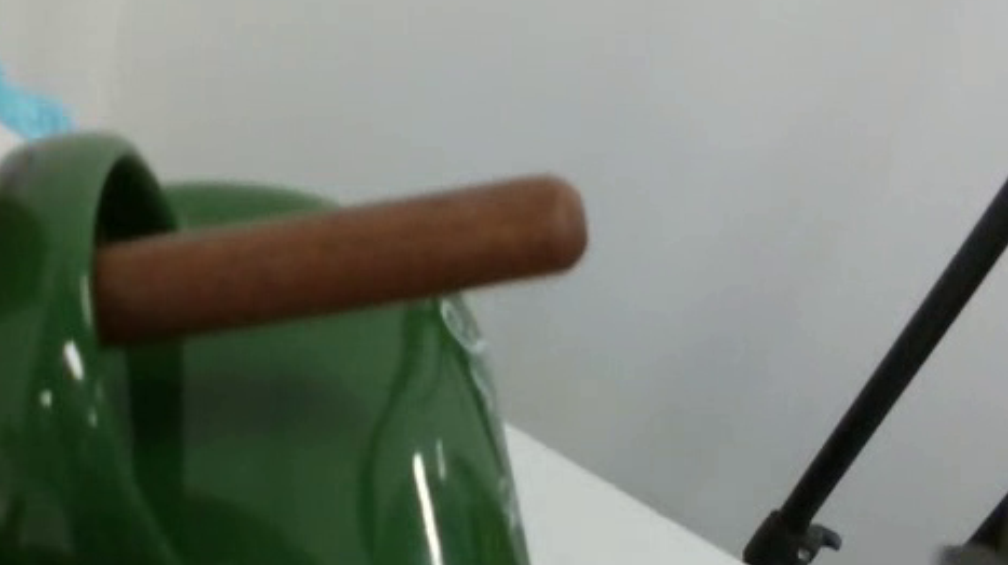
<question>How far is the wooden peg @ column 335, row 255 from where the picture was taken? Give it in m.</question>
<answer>0.119 m.</answer>
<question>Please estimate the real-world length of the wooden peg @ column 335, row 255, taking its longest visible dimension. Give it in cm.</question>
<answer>4.5 cm.</answer>
